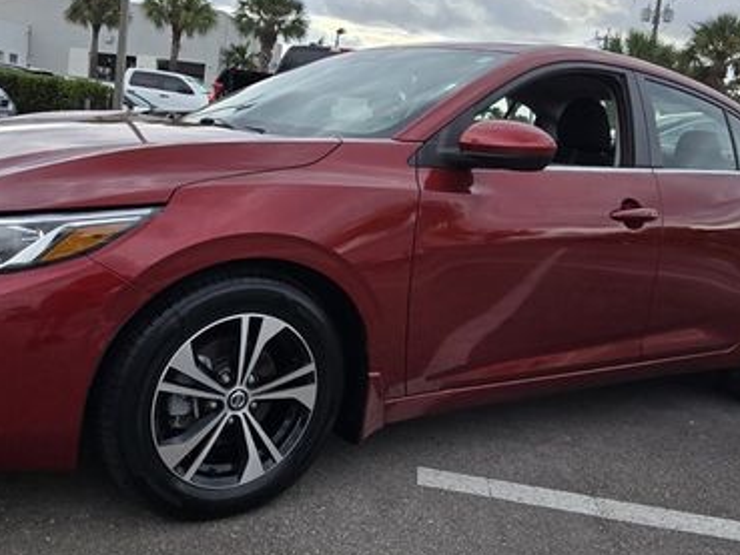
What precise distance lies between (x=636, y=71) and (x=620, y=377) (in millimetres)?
1249

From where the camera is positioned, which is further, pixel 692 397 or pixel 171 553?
pixel 692 397

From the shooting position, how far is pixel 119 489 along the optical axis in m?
2.33

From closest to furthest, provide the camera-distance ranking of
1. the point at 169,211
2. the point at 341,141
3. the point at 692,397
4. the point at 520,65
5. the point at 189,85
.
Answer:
the point at 169,211 → the point at 341,141 → the point at 520,65 → the point at 692,397 → the point at 189,85

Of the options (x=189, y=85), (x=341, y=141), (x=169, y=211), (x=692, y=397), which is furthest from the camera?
(x=189, y=85)

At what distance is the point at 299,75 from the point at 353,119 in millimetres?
789

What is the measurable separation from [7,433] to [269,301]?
2.46 feet

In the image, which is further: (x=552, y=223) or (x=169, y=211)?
(x=552, y=223)

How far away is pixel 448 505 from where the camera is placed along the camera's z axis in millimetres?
2700

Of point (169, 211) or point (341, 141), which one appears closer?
point (169, 211)

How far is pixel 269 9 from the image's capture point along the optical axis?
1758 inches

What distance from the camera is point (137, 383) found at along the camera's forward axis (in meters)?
2.10

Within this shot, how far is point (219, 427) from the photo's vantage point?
7.57 feet

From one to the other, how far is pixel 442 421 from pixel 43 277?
6.08 feet

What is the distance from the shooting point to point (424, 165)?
8.36 feet

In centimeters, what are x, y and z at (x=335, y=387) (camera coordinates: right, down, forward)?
(-11, 33, 248)

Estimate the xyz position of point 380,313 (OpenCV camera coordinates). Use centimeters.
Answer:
(3, 11, 247)

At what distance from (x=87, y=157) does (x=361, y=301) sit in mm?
890

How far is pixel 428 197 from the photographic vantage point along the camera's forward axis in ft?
8.27

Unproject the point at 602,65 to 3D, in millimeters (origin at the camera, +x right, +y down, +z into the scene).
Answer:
(928, -854, 3238)

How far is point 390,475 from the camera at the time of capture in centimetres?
282

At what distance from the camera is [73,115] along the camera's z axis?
2963mm

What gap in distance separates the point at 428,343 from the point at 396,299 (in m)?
0.22
